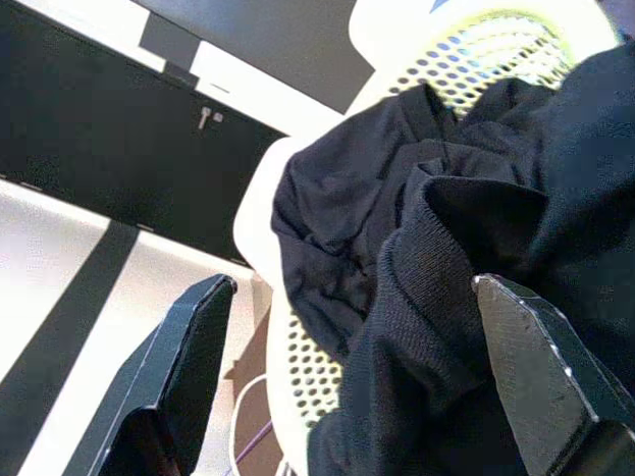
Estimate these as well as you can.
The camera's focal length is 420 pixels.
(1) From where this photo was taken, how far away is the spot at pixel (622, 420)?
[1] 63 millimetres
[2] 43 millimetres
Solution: 1
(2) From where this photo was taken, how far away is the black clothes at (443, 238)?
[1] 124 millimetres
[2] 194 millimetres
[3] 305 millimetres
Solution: 1
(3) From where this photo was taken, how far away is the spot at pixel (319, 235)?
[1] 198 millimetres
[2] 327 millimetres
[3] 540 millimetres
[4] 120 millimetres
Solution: 2
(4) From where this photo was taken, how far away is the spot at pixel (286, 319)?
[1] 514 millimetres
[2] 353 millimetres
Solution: 2
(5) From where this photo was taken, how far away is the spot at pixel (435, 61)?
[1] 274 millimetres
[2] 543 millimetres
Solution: 1
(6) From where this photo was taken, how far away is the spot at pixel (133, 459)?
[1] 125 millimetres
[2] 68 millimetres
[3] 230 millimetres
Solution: 2
